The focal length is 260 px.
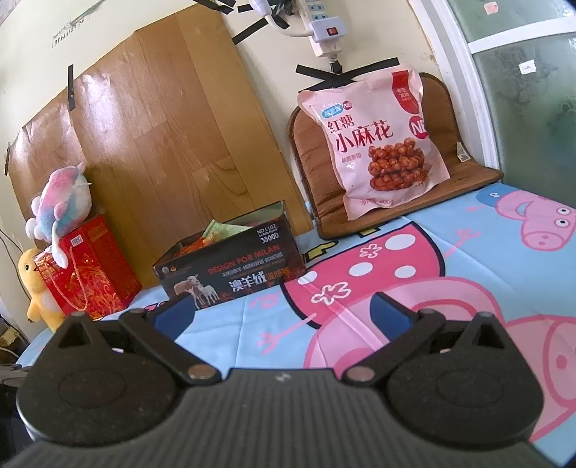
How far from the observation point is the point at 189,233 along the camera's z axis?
550mm

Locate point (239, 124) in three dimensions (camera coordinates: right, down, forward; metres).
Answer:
(-0.075, -0.194, 0.464)

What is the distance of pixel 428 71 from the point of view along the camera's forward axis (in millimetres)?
448

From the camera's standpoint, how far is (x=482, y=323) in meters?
0.07

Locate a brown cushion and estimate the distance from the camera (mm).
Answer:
[468,172], 420 mm

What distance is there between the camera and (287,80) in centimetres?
46.0

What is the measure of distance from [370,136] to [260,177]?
0.22 m

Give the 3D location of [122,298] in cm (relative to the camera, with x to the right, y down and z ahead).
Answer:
(-32.8, 14.3, 47.9)

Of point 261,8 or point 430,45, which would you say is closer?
point 261,8

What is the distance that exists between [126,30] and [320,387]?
68.0cm

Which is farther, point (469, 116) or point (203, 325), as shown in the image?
point (469, 116)

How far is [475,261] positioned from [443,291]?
0.06 meters

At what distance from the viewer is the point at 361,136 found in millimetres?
392

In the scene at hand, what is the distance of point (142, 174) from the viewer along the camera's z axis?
498 millimetres

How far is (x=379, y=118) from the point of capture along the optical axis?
1.260 feet

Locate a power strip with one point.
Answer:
(324,28)

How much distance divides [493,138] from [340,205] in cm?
36.1

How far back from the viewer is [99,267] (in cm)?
44.5

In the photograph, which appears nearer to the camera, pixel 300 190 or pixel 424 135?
pixel 424 135

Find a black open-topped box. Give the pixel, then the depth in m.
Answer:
[230, 266], 0.341 m

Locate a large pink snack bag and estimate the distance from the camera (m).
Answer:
[374, 143], 0.391 m
